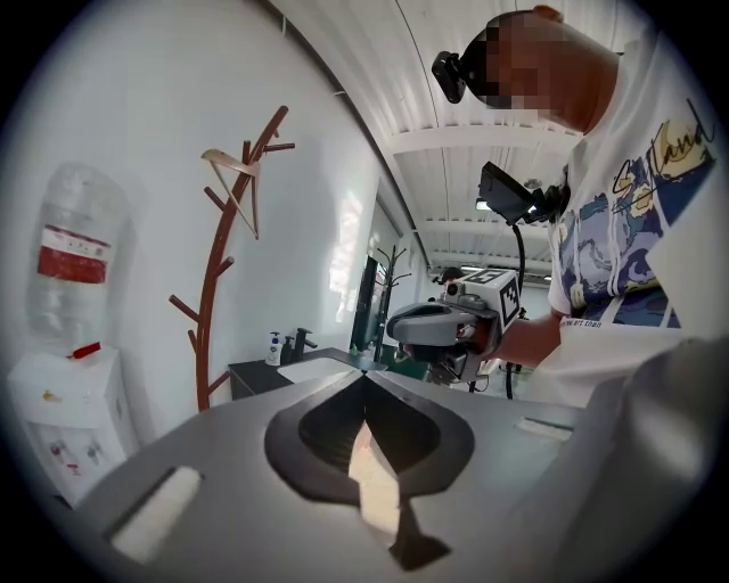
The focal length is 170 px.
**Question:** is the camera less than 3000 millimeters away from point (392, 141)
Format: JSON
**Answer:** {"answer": true}

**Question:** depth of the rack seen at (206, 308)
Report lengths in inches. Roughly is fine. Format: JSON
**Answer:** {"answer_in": 13}

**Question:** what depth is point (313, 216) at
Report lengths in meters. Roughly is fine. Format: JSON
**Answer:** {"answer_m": 1.02}

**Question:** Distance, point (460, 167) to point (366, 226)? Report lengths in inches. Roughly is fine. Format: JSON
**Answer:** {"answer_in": 55}

